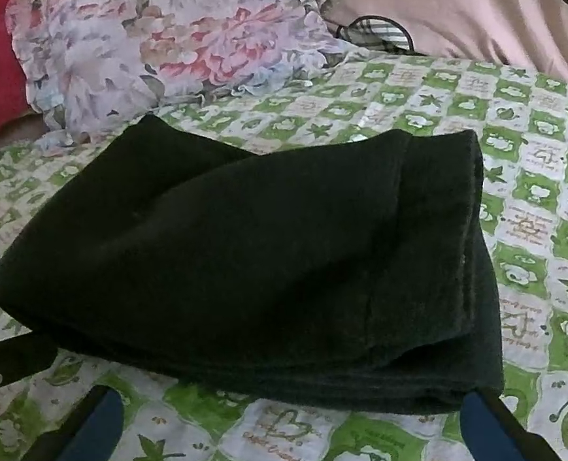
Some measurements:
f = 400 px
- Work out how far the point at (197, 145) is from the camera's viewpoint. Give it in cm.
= 23.8
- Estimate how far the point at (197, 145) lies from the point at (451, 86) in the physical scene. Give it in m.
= 0.288
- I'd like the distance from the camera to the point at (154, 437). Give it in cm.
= 15.7
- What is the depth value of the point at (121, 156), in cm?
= 23.4
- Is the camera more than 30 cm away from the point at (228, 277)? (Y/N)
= N
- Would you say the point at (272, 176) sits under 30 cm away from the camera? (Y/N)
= Y
